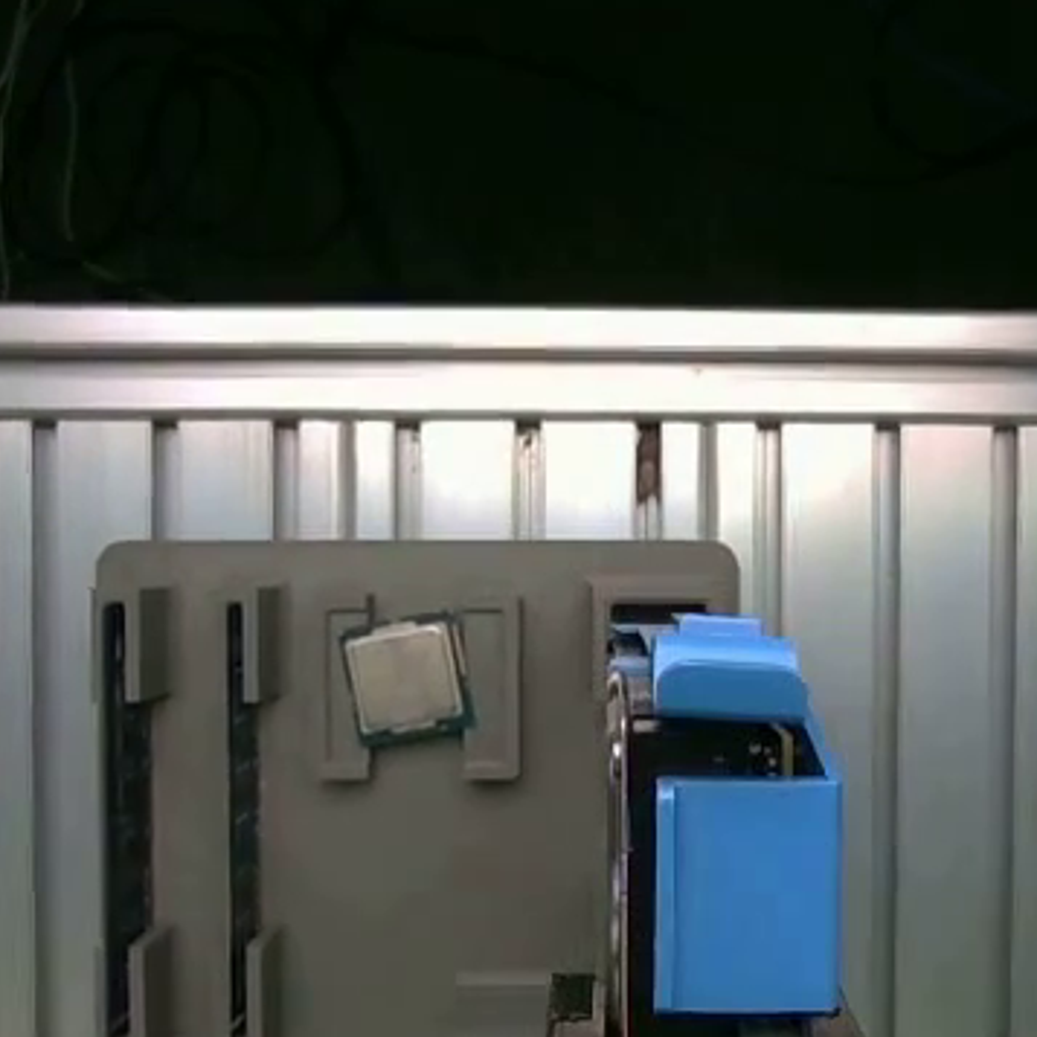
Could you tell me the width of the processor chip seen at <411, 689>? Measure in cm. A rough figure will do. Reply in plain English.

The estimated width of the processor chip seen at <411, 689> is 4 cm.

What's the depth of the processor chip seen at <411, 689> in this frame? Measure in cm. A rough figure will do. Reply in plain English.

Seen from the camera, the processor chip seen at <411, 689> lies at a depth of 36 cm.

